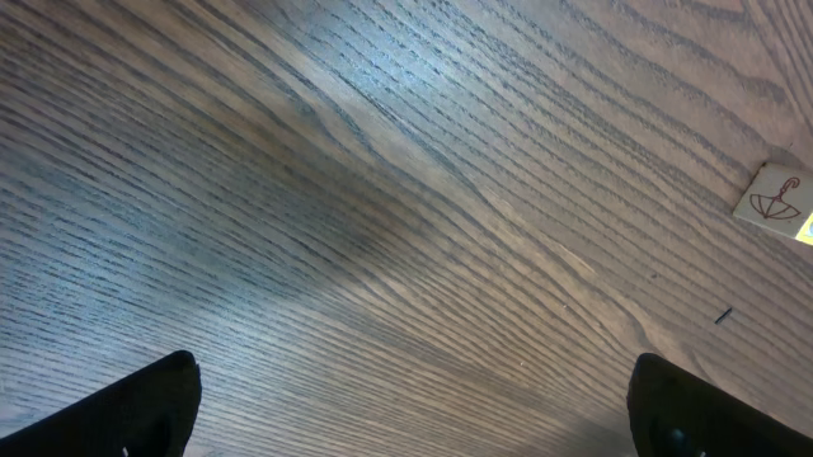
fingertip approach distance the umbrella drawing @ <774, 201>: 0.115 meters
sideways offset of the umbrella drawing @ <774, 201> from fingertips: 0.180 meters to the right
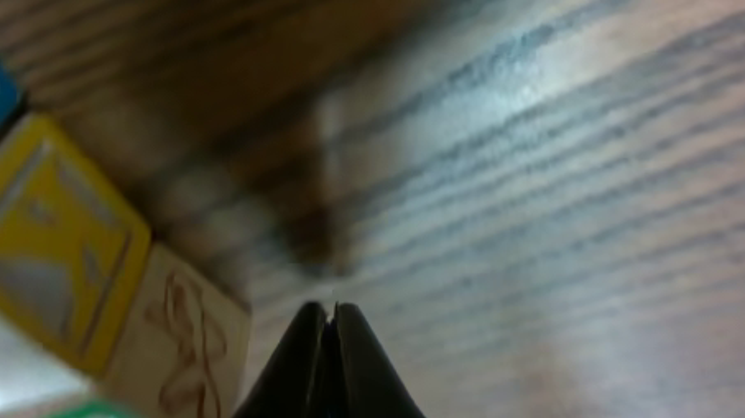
sideways offset of the little wooden alphabet blocks @ <53, 246> from fingertips: 0.038 meters to the left
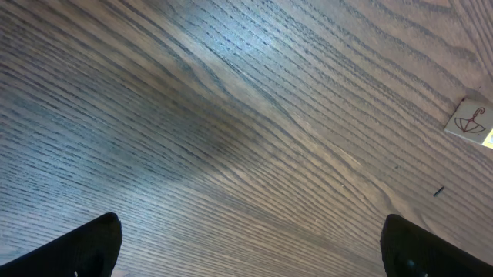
sideways offset of the red umbrella drawing @ <468, 121> from fingertips: 0.180 meters to the right
